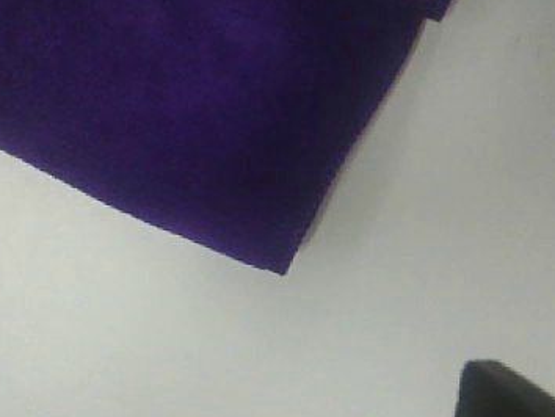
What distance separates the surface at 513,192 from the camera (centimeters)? about 22.2 centimeters
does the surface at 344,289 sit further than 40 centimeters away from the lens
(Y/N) N
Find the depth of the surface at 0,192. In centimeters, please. about 22.8 centimeters
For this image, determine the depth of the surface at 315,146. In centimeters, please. about 21.9 centimeters
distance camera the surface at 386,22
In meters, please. about 0.211 meters
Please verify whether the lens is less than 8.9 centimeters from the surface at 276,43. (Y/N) N
